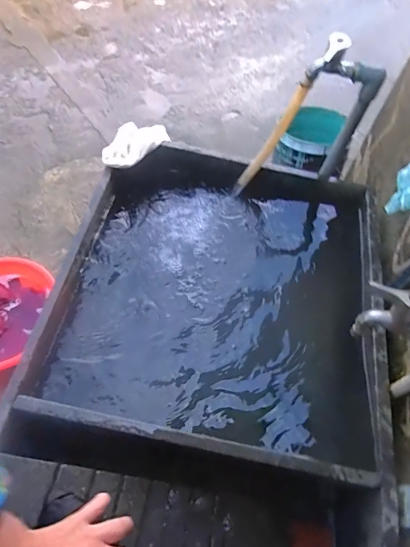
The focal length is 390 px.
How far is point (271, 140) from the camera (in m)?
0.726
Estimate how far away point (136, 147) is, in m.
0.773
